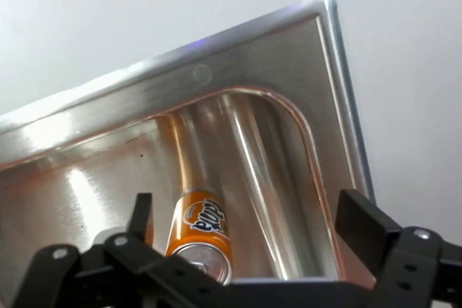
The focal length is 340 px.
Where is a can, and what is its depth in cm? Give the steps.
Position in the image: (199, 238)
Edge pixels: (171, 229), (229, 240)
Size in pixels = sqrt((229 - 171)**2 + (240 - 229)**2) = 59 px
Real size ~ 5.1 cm
Distance = focal length * real size / size in pixels = 340 * 5.1 / 59 = 29.4 cm
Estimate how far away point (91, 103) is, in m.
0.218
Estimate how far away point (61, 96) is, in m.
0.221
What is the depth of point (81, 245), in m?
0.380
